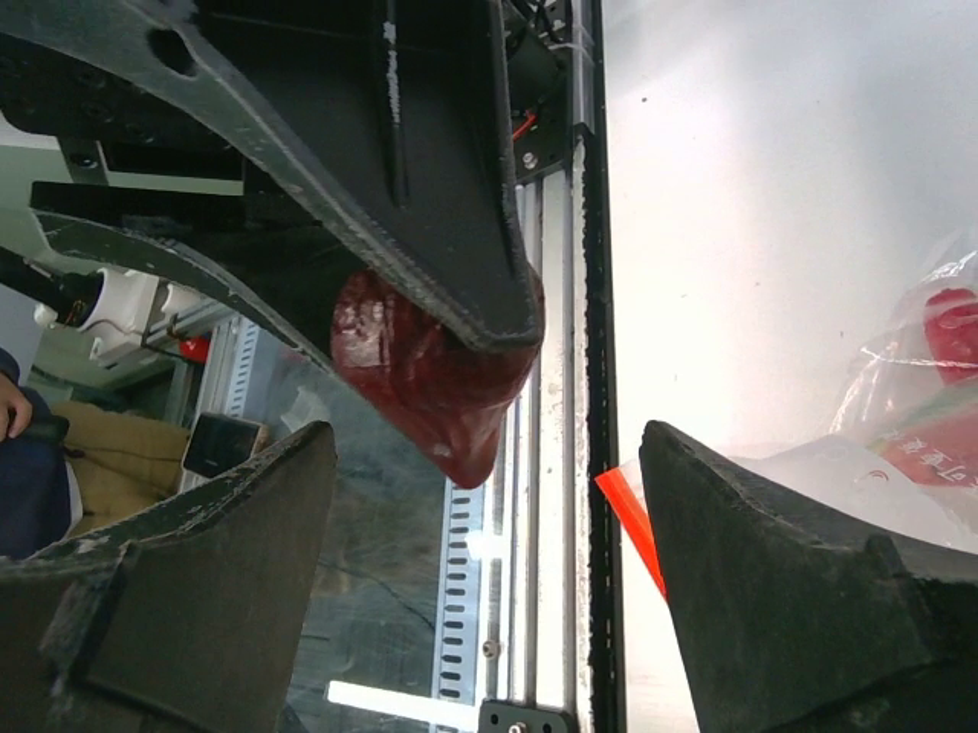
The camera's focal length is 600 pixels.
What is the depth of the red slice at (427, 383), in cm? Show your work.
True size ~ 4.1 cm
Edge pixels: (332, 340), (503, 418)
Size in pixels = sqrt((503 - 332)**2 + (418 - 340)**2) = 188 px
Distance = focal length * true size / size in pixels = 600 * 4.1 / 188 = 13.1 cm
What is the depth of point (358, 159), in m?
0.110
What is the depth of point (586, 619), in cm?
37.7
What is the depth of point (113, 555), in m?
0.071
